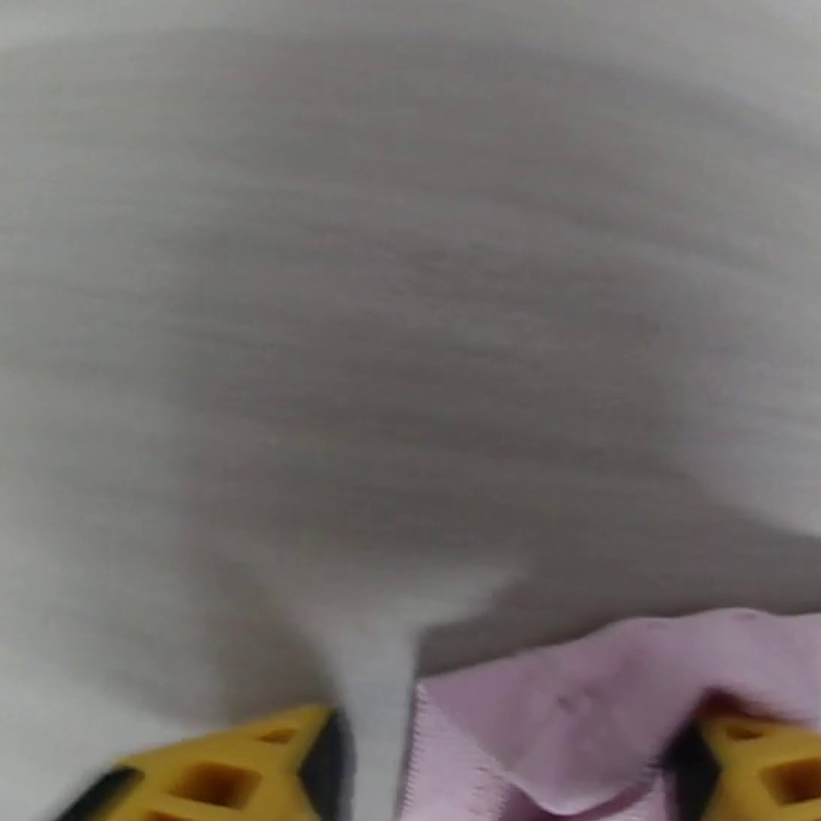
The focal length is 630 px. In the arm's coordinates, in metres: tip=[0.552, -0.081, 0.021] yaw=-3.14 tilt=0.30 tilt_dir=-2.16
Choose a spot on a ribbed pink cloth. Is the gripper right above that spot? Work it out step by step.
Ribbed pink cloth: pixel (536, 803)
Where the gripper would land: (508, 747)
Offset right in the picture: about 0.004 m
Offset up in the picture: about -0.010 m
Picture right, in the arm's axes = (cos(yaw), sin(yaw)) = (cos(-3.14), sin(-3.14)) = (-1.000, -0.002)
Picture up, in the arm's axes = (-sin(yaw), cos(yaw)) = (0.002, -1.000)
Move = offset right * picture right + offset up * picture up = 0.004 * (-1.000, -0.002) + (-0.010) * (0.002, -1.000) = (-0.004, 0.010) m
Target = tip + move = (0.552, -0.081) + (-0.004, 0.010) = (0.548, -0.071) m
Length of the move = sqrt((-0.004)^2 + 0.010^2) = 0.011 m
Lined up (within 0.02 m)? 0.011 < 0.02, so yes
